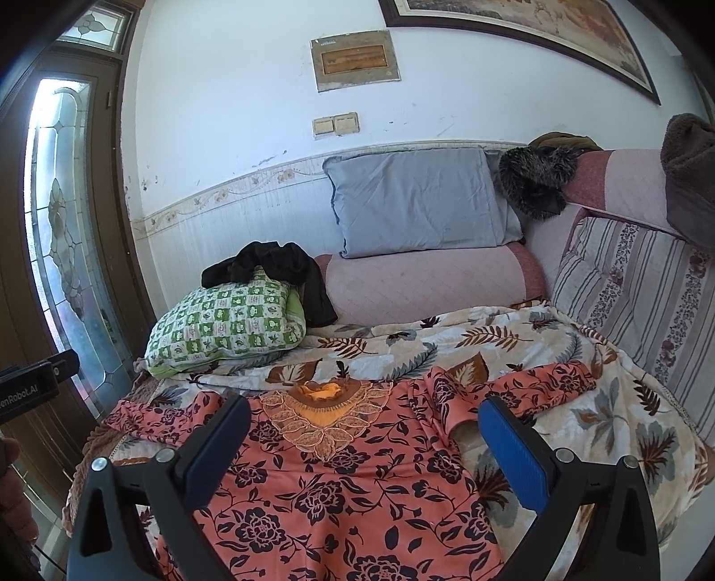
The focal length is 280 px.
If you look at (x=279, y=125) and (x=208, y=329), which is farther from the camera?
(x=279, y=125)

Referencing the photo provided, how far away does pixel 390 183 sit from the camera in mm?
832

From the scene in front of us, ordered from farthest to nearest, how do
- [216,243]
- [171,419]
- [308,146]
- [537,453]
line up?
[216,243] > [308,146] > [171,419] > [537,453]

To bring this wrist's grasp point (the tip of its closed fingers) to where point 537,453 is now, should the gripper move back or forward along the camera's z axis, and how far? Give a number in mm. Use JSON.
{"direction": "back", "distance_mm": 62}

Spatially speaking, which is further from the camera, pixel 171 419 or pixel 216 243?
pixel 216 243

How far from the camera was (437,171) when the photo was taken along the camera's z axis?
0.818m

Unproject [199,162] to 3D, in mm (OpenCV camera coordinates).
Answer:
(-708, -661, 896)

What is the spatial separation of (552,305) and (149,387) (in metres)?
1.275

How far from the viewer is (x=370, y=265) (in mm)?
849

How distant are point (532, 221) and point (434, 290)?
20.88 inches

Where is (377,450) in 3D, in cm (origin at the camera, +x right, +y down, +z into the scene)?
(2.4, 21.7, 40.2)

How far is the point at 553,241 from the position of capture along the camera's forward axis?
2.486 feet

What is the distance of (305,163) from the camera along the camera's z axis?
91.0 cm

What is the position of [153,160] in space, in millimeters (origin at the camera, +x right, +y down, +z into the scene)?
(-1005, -743, 869)

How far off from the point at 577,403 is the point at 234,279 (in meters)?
0.904

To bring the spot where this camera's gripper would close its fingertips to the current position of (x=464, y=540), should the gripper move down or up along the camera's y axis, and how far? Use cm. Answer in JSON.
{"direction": "down", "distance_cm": 23.6}

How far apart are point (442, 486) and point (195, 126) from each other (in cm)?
145.6

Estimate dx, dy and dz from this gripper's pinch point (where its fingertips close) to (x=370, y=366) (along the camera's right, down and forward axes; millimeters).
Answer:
(18, 84, 508)

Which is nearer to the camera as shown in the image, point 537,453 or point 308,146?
point 537,453

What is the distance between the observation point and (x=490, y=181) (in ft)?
2.672

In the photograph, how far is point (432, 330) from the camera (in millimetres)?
738

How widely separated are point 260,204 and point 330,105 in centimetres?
48.5

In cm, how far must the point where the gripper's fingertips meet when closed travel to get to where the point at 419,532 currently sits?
27.6

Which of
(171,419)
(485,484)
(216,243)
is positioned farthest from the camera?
(216,243)

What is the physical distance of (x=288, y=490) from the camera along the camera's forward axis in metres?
0.330

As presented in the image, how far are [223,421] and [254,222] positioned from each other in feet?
3.523

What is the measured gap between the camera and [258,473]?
36.1 cm
